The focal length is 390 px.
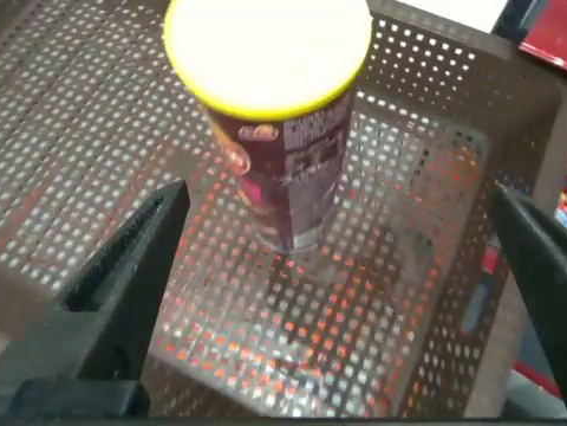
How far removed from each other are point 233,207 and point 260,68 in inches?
8.24

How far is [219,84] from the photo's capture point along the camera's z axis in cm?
13.2

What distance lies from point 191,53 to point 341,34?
52mm

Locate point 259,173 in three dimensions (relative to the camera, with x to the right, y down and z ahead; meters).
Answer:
(-0.011, -0.018, 0.175)

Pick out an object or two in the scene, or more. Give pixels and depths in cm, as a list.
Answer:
- can [284, 141]: 14.7 cm

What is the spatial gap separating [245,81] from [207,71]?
13 mm

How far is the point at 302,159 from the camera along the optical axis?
0.163m

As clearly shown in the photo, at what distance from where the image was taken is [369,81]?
1.135 ft

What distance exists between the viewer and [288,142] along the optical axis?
14.9 centimetres

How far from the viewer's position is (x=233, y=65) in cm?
13.3

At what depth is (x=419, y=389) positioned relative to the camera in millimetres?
269

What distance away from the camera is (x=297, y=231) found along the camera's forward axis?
258 millimetres

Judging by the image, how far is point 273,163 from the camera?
0.164 m

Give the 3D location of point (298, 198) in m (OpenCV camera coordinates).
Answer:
(0.008, -0.008, 0.202)
